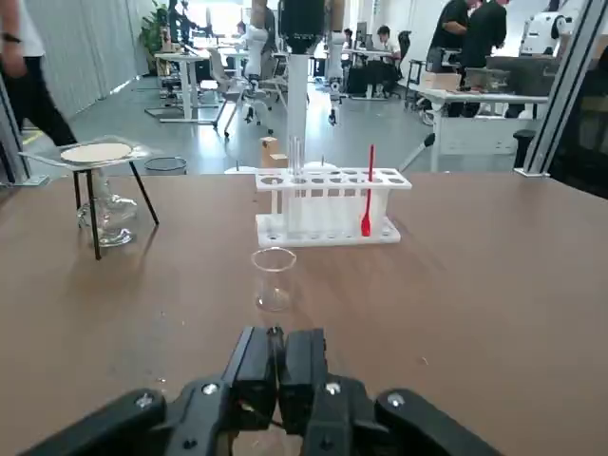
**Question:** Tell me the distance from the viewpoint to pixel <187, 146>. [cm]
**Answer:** 355.4

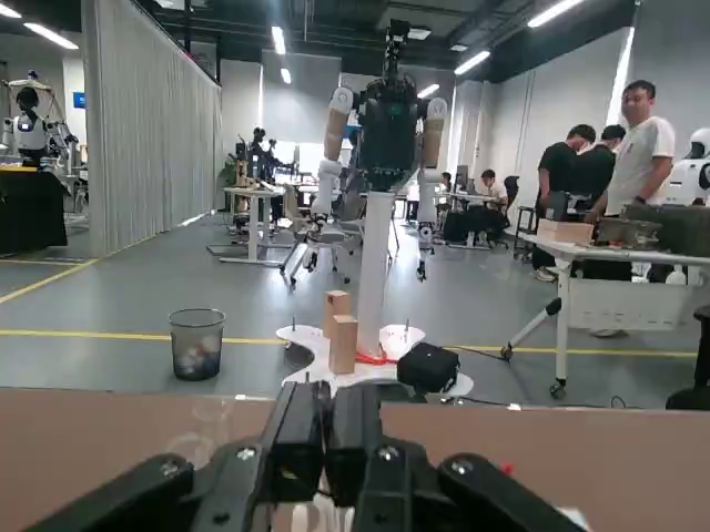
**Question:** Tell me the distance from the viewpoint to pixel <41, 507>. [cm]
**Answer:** 29.7

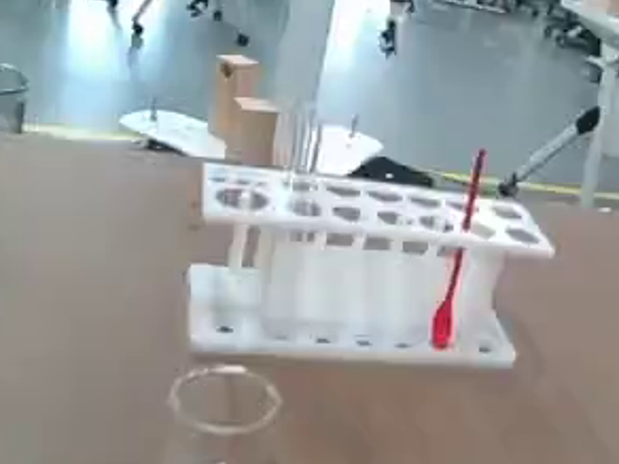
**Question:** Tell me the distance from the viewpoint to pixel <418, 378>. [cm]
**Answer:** 52.9

